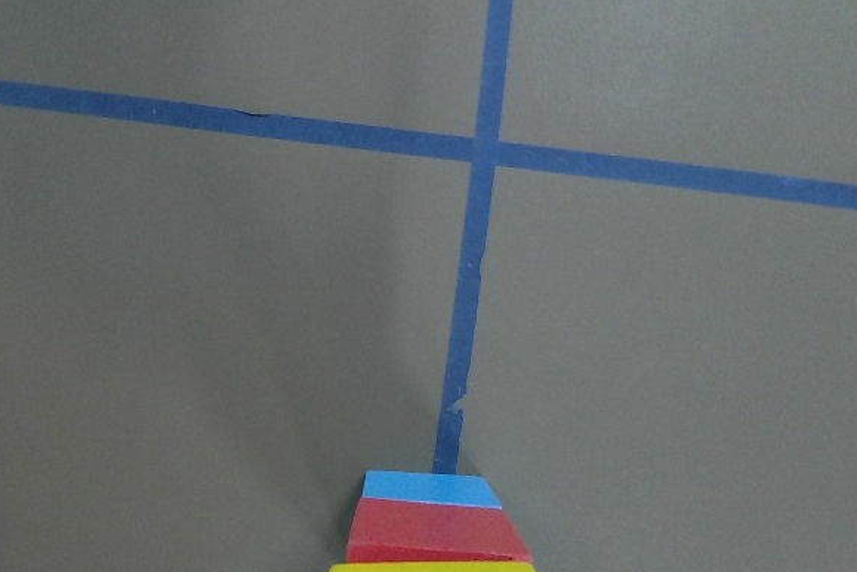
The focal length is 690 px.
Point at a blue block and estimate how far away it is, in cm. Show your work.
Position in the image: (461, 491)
Edge pixels: (365, 484), (493, 492)
Apparent size = √((493 - 365)² + (492 - 484)²) = 128 px
Actual size ≈ 4.7 cm
Distance from the camera = focal length · actual size / apparent size = 690 · 4.7 / 128 = 25.3 cm
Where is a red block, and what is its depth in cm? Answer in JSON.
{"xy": [391, 529], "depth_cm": 20.1}
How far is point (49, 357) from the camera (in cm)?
28.1
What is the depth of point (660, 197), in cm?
27.9
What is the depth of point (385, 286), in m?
0.280
